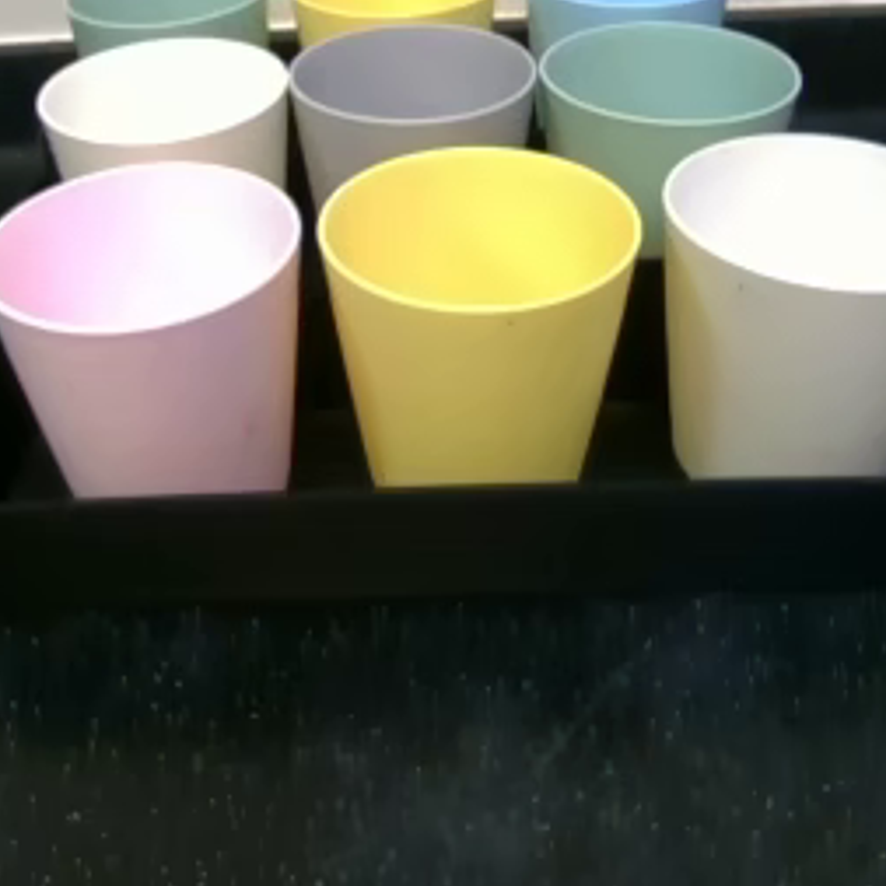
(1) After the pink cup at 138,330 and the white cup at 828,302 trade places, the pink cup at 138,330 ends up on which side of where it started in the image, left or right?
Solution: right
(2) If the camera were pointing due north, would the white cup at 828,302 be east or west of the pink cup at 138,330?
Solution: east
